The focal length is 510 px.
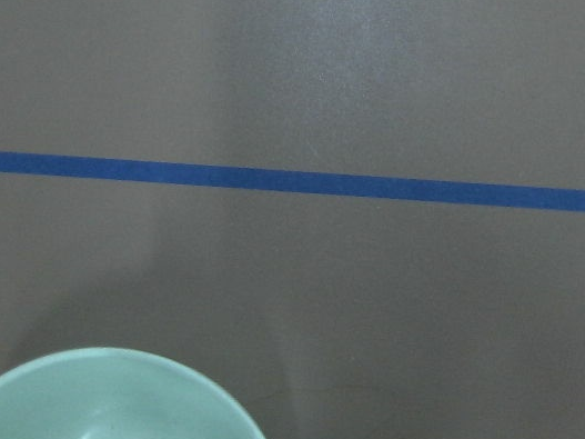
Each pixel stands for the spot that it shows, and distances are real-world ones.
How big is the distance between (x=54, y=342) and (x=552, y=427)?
0.222 metres

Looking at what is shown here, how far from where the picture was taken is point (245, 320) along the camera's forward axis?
0.760ft

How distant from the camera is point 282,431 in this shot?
22.4cm

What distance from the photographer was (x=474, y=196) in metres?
0.235

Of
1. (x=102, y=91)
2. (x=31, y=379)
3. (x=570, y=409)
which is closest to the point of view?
(x=31, y=379)

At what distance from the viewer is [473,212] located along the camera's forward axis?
234mm

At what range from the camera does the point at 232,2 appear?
0.253 m

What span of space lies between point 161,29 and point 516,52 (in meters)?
0.174

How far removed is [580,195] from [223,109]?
171 mm

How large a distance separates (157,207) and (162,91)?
0.057 m

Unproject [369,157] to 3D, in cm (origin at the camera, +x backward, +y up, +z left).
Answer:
(-24.0, 2.9, -3.6)

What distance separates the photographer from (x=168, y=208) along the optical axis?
9.46 inches

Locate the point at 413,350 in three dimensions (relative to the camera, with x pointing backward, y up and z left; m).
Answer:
(-0.227, -0.058, -0.053)

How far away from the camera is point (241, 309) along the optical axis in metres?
0.232

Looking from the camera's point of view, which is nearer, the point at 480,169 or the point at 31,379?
the point at 31,379

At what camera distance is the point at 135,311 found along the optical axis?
0.234m

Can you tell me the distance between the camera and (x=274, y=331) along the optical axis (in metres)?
0.230

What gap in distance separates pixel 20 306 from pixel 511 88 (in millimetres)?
250

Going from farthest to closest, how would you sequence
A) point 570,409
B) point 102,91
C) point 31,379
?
point 102,91
point 570,409
point 31,379

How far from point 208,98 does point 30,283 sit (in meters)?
0.119

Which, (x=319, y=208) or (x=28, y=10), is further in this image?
(x=28, y=10)

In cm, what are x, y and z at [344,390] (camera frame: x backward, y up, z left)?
(-22.6, -7.5, -2.3)

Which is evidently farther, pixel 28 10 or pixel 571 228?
pixel 28 10
